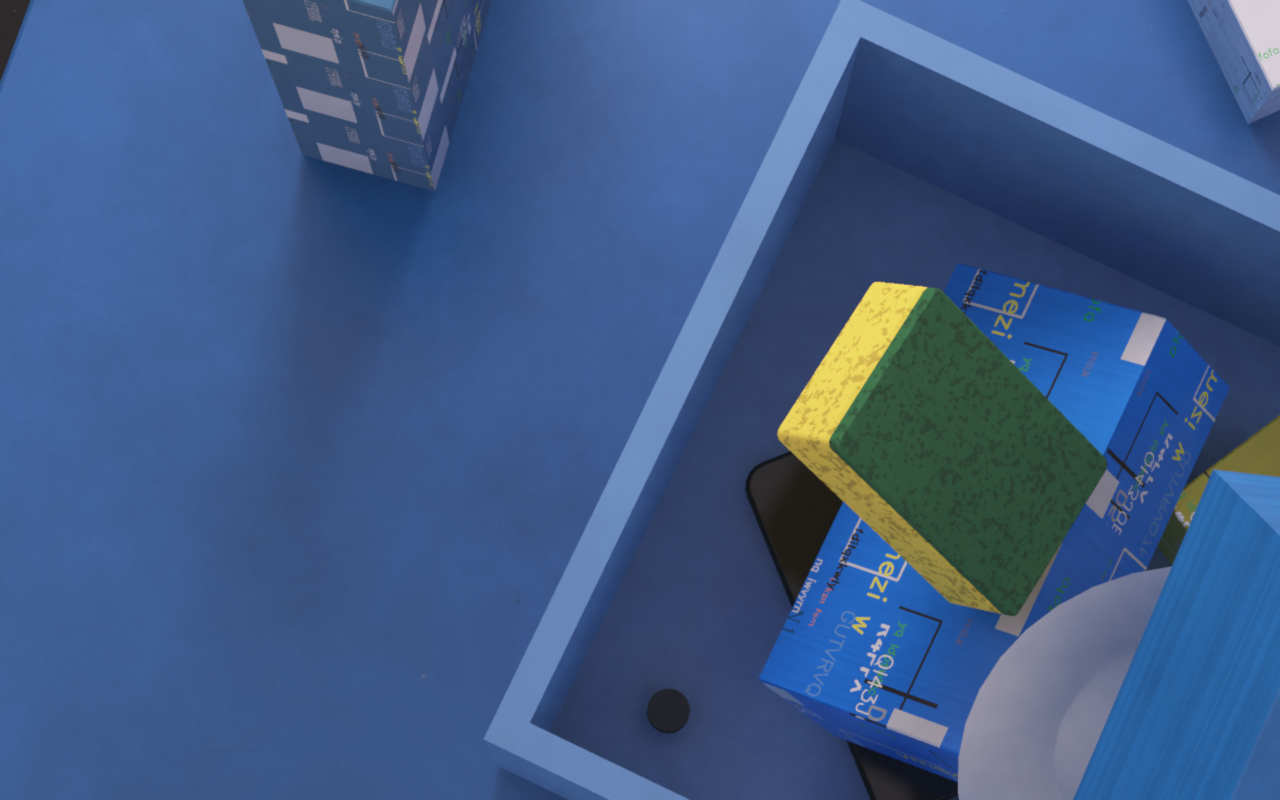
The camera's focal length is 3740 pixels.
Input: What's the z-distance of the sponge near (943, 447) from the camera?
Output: 1.32 m
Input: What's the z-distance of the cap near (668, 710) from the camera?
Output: 1.47 m
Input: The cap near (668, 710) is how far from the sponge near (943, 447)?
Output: 0.21 m
